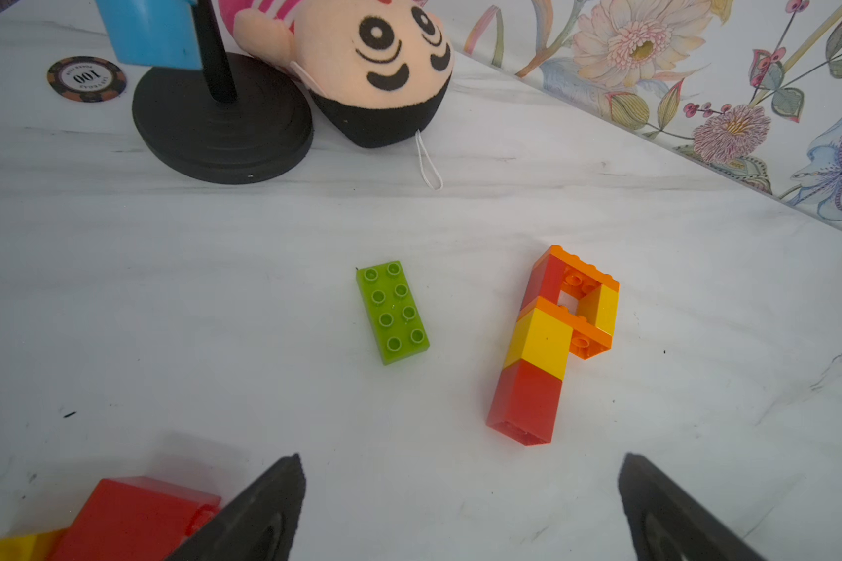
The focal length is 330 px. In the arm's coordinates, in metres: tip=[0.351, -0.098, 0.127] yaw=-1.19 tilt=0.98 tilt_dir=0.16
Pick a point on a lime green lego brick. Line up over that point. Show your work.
Lime green lego brick: pixel (400, 333)
Where the gripper would land: (401, 474)
Gap right in the image ≈ -0.008 m
Gap up in the image ≈ 0.077 m
Image right, in the arm's axes = (cos(yaw), sin(yaw)) = (cos(-1.19), sin(-1.19)) = (0.372, -0.928)
Image up, in the arm's axes = (-sin(yaw), cos(yaw)) = (0.928, 0.372)
Move = gap right * image right + gap up * image up = -0.008 * (0.372, -0.928) + 0.077 * (0.928, 0.372) = (0.068, 0.036) m
Goal = tip + move = (0.351, -0.098) + (0.068, 0.036) = (0.419, -0.062) m
Distance to move = sqrt(0.068^2 + 0.036^2) = 0.077 m
Lined up before moving (within 0.02 m)? 0.077 >= 0.02, so no
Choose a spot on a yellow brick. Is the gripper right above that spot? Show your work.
Yellow brick: pixel (541, 335)
Where the gripper would land: (401, 474)
Gap right in the image ≈ 0.085 m
Gap up in the image ≈ 0.077 m
Image right, in the arm's axes = (cos(yaw), sin(yaw)) = (cos(-1.19), sin(-1.19)) = (0.372, -0.928)
Image up, in the arm's axes = (-sin(yaw), cos(yaw)) = (0.928, 0.372)
Move = gap right * image right + gap up * image up = 0.085 * (0.372, -0.928) + 0.077 * (0.928, 0.372) = (0.103, -0.050) m
Goal = tip + move = (0.351, -0.098) + (0.103, -0.050) = (0.454, -0.148) m
Distance to move = sqrt(0.103^2 + (-0.050)^2) = 0.114 m
Lined up (within 0.02 m)? 0.114 >= 0.02, so no
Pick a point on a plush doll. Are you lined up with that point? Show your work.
Plush doll: pixel (367, 52)
Where the gripper would land: (401, 474)
Gap right in the image ≈ -0.052 m
Gap up in the image ≈ 0.225 m
Image right, in the arm's axes = (cos(yaw), sin(yaw)) = (cos(-1.19), sin(-1.19)) = (0.372, -0.928)
Image up, in the arm's axes = (-sin(yaw), cos(yaw)) = (0.928, 0.372)
Move = gap right * image right + gap up * image up = -0.052 * (0.372, -0.928) + 0.225 * (0.928, 0.372) = (0.189, 0.132) m
Goal = tip + move = (0.351, -0.098) + (0.189, 0.132) = (0.540, 0.034) m
Distance to move = sqrt(0.189^2 + 0.132^2) = 0.231 m
Lined up (within 0.02 m)? 0.231 >= 0.02, so no
